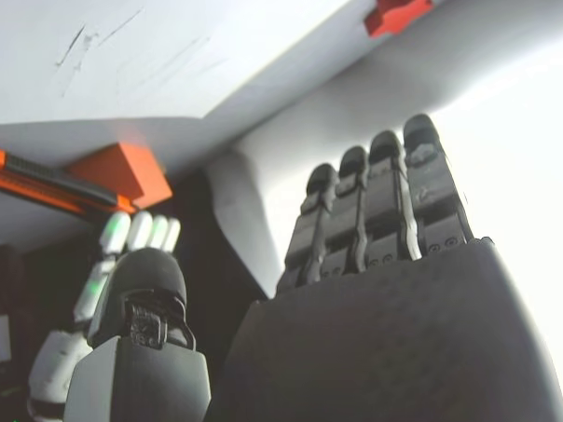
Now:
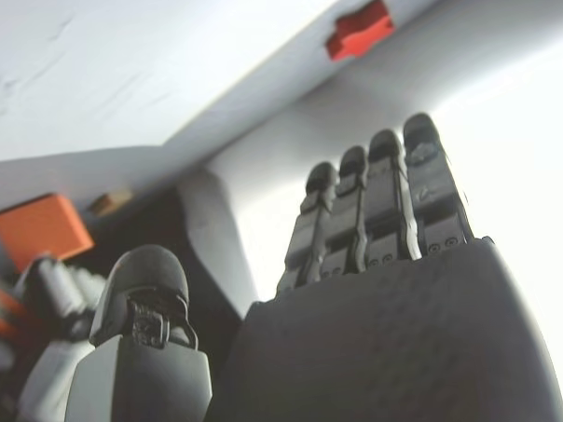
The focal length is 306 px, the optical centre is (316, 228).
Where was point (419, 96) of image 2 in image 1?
[453, 76]
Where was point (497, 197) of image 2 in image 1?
[527, 179]
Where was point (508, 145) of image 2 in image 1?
[541, 127]
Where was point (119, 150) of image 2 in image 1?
[165, 120]
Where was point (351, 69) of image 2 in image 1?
[386, 49]
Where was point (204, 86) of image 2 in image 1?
[250, 56]
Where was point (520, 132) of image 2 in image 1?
[554, 114]
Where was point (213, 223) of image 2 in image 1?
[241, 201]
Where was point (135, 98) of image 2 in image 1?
[189, 64]
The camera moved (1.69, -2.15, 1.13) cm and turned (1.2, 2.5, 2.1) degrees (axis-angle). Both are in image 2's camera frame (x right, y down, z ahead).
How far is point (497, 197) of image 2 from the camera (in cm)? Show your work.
Same point in image 1: (527, 179)
Lens distortion: small
Without the rotation = (527, 179) rotated by (-1.2, -2.5, -2.1) degrees = (505, 180)
Disparity in y = 180 - 197 = -17 px
Pixels from centre = 180 - 228 = -48 px
Depth = (focal length * move down - pixels from centre * move ahead) / disparity = (306 * (-2.15) - (-48) * 1.13) / (-17) = (-657.9 - (-54.24)) / (-17) = -603.66 / (-17) = 35.5 cm
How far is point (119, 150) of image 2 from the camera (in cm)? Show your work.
Same point in image 1: (165, 120)
Lens distortion: small
Without the rotation = (165, 120) rotated by (-1.2, -2.5, -2.1) degrees = (145, 131)
Disparity in x = 145 - 119 = 26 px
Pixels from centre = 145 - 316 = -171 px
Depth = (focal length * move right - pixels from centre * move ahead) / disparity = (306 * 1.69 - (-171) * 1.13) / 26 = (517.14 - (-193.23)) / 26 = 710.37 / 26 = 27.3 cm
